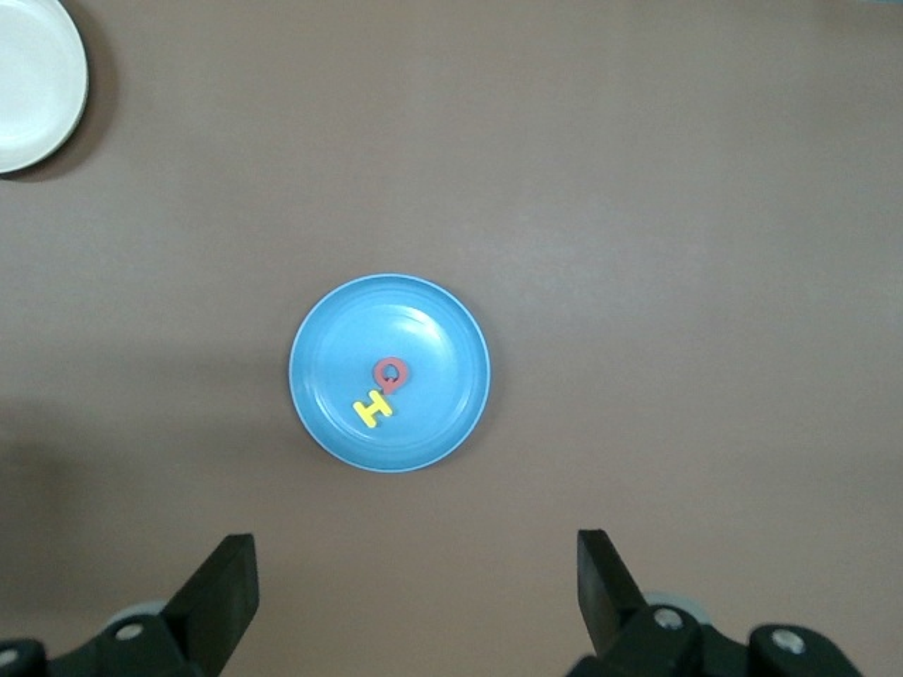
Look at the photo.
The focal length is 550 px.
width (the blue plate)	19.8 cm
